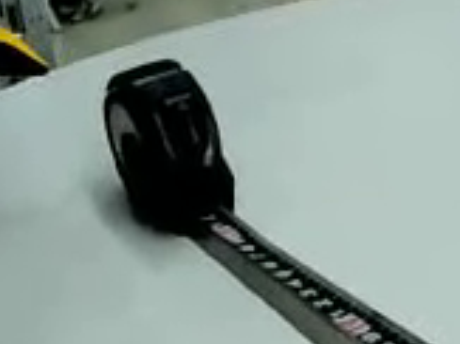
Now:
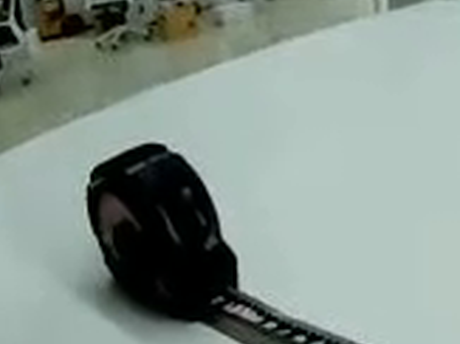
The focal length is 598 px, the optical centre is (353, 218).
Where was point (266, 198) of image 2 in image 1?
[294, 130]
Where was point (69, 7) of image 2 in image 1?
out of view
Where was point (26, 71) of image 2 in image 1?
out of view
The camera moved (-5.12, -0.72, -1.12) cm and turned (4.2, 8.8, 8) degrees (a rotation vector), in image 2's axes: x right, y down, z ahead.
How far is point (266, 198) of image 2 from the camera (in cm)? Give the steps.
In image 1: (294, 130)
Lens distortion: small
Corrected for the turn = (294, 130) rotated by (-4.2, -8.8, -8) degrees = (191, 188)
Parallax in x = 191 - 266 = -75 px
Pixels from centre = 191 - 353 = -162 px
Depth = (focal length * move right - pixels from centre * move ahead) / parallax = (598 * (-5.12) - (-162) * (-1.12)) / (-75) = (-3061.76 - 181.44) / (-75) = -3243.2 / (-75) = 43.2 cm
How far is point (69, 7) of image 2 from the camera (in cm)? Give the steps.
In image 1: out of view, so can't triangulate
Depth ≈ 412.7 cm
